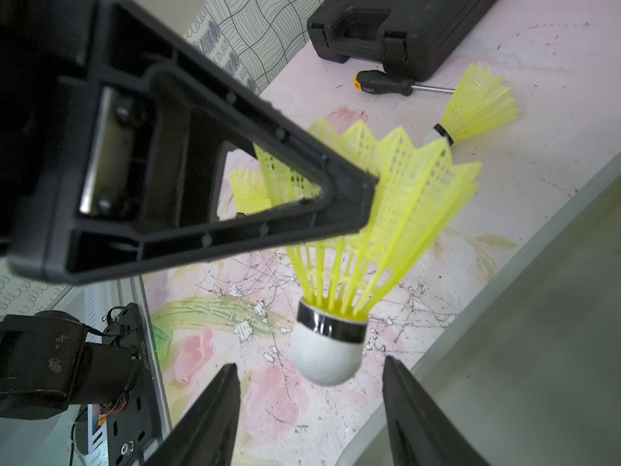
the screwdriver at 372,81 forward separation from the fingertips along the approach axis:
13 inches.
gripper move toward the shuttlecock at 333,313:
0 inches to the right, then 1 inch up, then 0 inches back.
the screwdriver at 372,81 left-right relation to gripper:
Right.
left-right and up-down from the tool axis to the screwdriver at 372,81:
To line the gripper up with the screwdriver at 372,81 in its own frame, it should move 3 inches to the right and 4 inches up.
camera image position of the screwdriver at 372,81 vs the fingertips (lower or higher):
Higher.
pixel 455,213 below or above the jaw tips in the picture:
Above.
